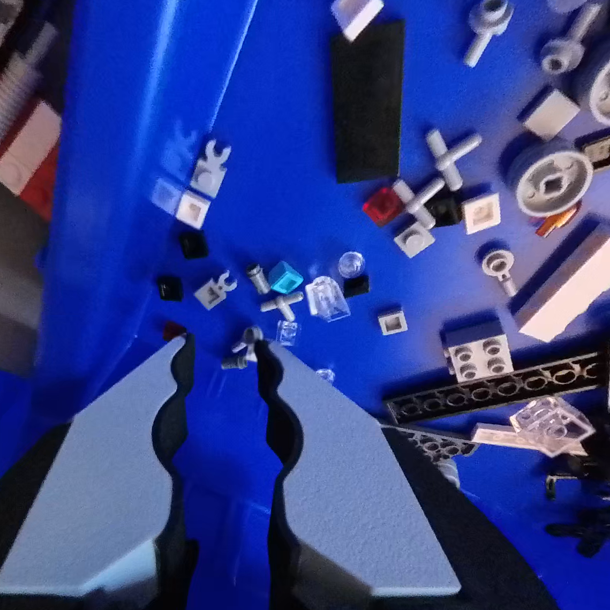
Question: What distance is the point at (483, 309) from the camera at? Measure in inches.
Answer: 5.7

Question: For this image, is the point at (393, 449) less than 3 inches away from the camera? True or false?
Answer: false

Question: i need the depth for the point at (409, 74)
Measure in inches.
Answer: 4.5

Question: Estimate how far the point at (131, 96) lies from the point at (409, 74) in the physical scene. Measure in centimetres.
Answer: 6.4

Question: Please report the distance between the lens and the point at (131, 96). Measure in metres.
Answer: 0.079

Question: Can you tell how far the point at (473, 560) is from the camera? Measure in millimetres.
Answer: 68

